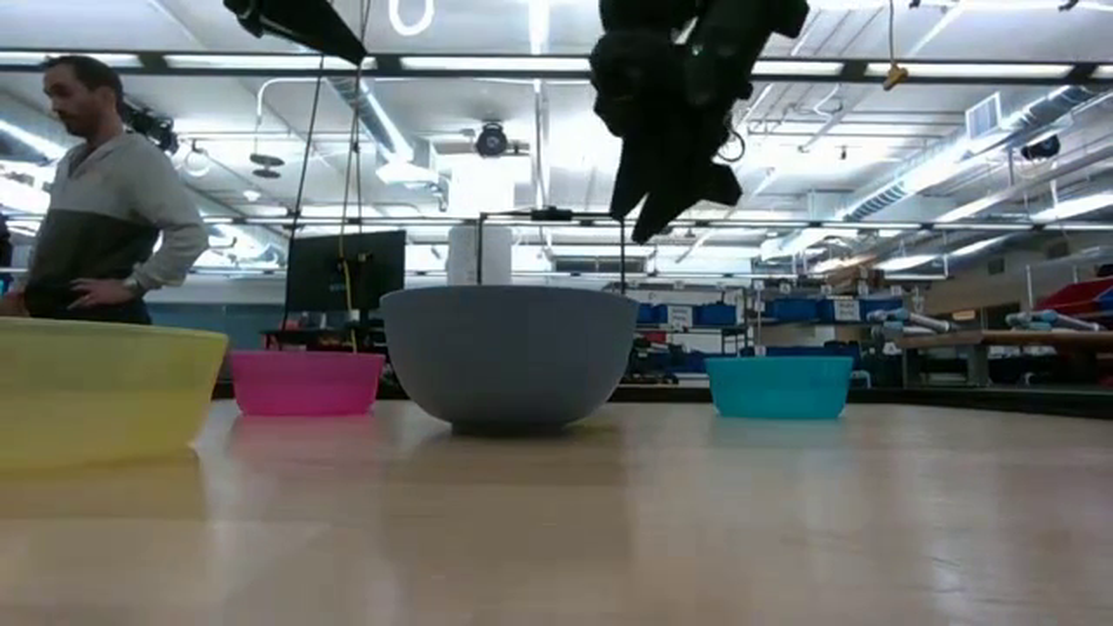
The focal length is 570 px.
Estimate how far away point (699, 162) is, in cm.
46.6
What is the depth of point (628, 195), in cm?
40.8
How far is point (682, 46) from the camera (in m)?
0.432
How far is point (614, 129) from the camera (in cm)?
49.1
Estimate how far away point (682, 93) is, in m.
0.371
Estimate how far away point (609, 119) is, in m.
0.479
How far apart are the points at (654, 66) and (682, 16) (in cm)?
12.9
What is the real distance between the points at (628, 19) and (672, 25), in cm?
3.5
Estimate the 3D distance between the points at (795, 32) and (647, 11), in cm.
11.7
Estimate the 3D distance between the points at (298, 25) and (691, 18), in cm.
30.5
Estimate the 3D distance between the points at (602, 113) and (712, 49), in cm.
10.0
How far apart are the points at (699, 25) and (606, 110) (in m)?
0.093
